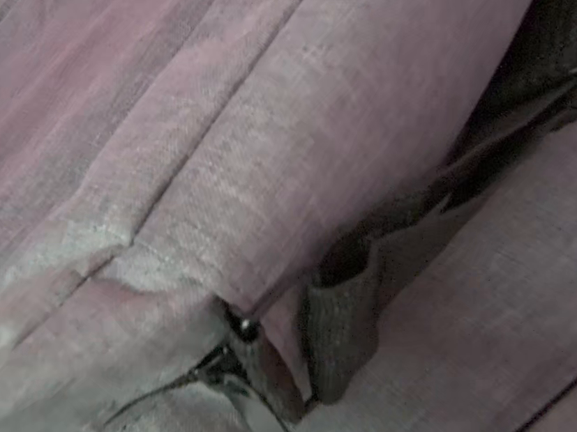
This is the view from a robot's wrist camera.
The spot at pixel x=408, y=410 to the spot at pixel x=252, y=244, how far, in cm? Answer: Roughly 9.3 cm.
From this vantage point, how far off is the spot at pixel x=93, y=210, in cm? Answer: Roughly 9.4 cm.
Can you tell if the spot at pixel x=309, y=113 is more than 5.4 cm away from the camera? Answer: Yes.
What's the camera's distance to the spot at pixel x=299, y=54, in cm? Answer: Roughly 11.0 cm.
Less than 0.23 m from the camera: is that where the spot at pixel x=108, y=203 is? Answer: Yes.
